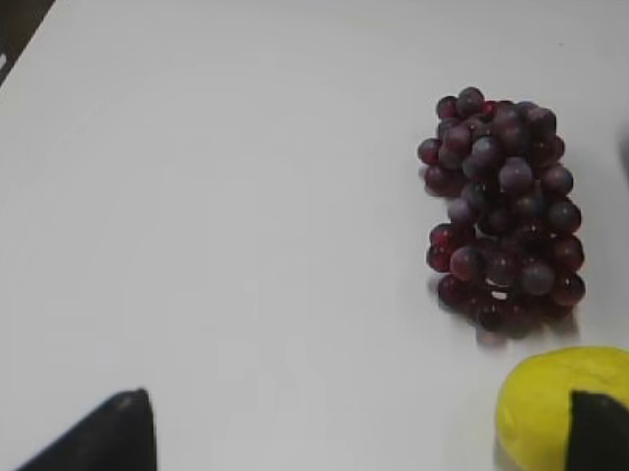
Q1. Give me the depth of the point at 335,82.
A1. 550mm

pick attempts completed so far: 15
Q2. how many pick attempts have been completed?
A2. 15 pick attempts

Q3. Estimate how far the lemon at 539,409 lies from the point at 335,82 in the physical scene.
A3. 312mm

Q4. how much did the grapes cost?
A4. can't tell from the photo

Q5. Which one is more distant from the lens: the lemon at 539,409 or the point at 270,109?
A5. The point at 270,109

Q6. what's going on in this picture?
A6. a bunch of dark purple grapes and a rounded yellow object sit on a white surface, with dark gripper fingers at the bottom edge.

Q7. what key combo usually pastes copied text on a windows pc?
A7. ctrl + v

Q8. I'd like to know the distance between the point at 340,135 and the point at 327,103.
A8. 36mm

